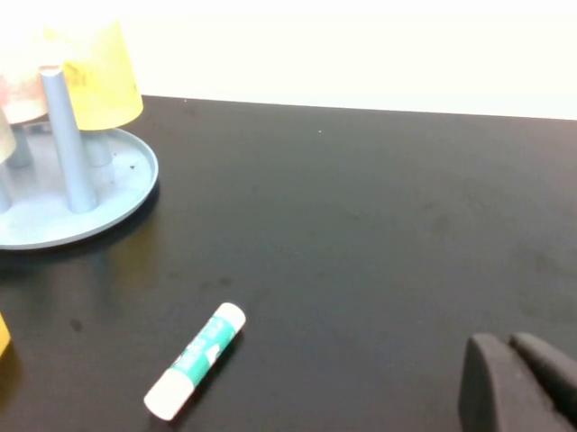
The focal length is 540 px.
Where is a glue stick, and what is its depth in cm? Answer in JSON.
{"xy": [167, 396], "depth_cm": 31.9}
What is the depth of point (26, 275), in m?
0.409
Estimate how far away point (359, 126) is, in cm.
60.1
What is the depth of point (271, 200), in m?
0.494
